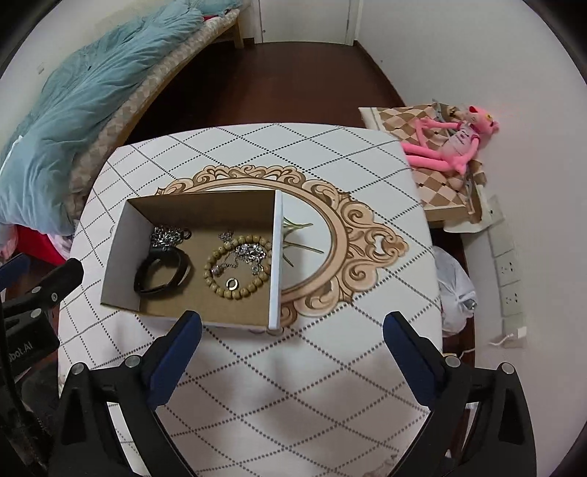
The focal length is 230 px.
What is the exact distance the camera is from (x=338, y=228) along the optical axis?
0.849ft

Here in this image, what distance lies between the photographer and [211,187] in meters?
0.28

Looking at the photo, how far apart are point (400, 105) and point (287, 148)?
111.4cm

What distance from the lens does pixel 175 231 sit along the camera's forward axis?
0.25m

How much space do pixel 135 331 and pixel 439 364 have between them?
0.29 meters

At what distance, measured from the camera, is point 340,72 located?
1179 millimetres

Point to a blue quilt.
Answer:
[73,110]

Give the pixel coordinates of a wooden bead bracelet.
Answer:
(240,290)

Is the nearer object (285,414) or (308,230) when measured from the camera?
(285,414)

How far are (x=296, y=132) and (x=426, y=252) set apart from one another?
256 mm

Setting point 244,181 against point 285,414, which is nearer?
point 285,414

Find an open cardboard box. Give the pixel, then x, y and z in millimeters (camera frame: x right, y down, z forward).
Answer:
(206,209), at (-89, -42, 221)

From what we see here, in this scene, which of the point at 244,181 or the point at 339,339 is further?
the point at 244,181

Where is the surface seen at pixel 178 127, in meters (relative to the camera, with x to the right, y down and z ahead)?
(-0.604, -0.648, 0.965)

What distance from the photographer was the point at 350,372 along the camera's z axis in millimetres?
202

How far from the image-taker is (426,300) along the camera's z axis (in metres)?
0.23

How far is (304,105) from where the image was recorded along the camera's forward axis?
1.01 m

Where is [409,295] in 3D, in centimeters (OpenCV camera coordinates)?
(13.4, 5.2, 22.9)

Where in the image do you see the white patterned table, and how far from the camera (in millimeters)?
(330, 366), 205 millimeters

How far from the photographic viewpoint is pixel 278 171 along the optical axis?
0.29m

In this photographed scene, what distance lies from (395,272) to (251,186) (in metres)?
0.20

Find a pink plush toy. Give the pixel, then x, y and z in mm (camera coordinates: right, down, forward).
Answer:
(451,142), at (486, -326, 507)

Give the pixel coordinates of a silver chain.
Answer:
(249, 253)
